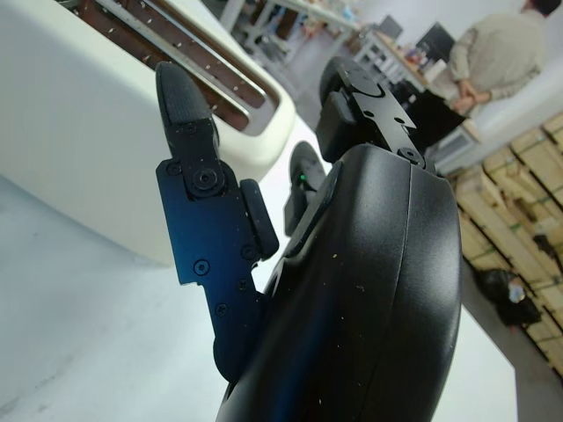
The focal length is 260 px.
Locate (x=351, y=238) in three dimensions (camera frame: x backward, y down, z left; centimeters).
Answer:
(-6.1, 0.7, -1.8)

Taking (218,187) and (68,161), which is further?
(68,161)

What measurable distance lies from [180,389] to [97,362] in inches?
2.54

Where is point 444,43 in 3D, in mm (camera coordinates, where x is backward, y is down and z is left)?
(-2335, -1459, -1546)

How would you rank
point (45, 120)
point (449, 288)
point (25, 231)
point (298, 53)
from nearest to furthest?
point (449, 288) → point (45, 120) → point (25, 231) → point (298, 53)

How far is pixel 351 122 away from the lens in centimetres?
9.7

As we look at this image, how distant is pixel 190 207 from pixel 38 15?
13.0 centimetres

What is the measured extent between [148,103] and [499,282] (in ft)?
9.069

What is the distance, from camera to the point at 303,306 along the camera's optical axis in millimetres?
57

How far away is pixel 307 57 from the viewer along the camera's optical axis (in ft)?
8.615

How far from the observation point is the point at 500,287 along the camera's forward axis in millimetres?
2059

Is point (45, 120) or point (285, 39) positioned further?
point (285, 39)

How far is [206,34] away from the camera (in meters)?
0.202

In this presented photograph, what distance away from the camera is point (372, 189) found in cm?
6.8

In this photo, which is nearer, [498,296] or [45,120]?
[45,120]

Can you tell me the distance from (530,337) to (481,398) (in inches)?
98.77

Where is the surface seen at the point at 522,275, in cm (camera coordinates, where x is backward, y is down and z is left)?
(-203.9, 54.7, -197.7)

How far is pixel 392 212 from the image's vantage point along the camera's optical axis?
0.219 ft

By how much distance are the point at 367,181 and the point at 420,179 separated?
0.059 ft

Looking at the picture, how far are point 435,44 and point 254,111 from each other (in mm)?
2992

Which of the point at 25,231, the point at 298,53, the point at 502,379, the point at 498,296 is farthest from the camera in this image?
the point at 298,53

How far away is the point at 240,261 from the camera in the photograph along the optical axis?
0.236ft

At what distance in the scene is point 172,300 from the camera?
0.771 ft
